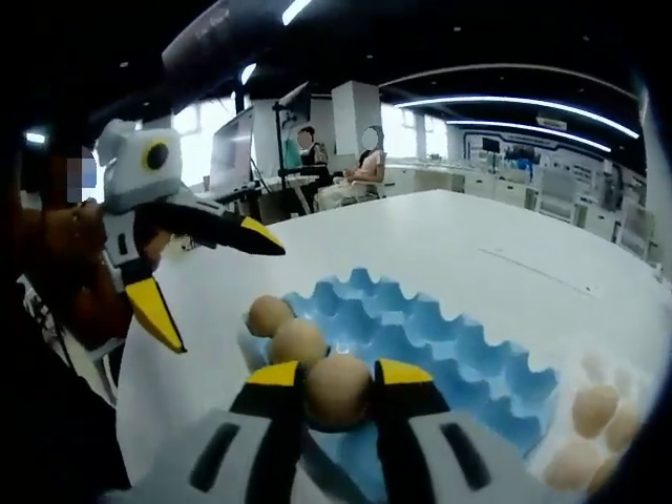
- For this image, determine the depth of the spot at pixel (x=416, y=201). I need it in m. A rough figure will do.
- approximately 0.74 metres
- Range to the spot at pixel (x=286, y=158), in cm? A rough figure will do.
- approximately 165 centimetres
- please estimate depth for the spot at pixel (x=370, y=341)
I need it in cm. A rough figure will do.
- approximately 16 centimetres
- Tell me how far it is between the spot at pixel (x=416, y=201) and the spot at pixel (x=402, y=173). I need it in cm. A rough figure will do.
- approximately 262 centimetres
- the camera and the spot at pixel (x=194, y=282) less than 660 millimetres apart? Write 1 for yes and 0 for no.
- 1
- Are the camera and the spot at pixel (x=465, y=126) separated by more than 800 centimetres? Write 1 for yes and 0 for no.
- 0
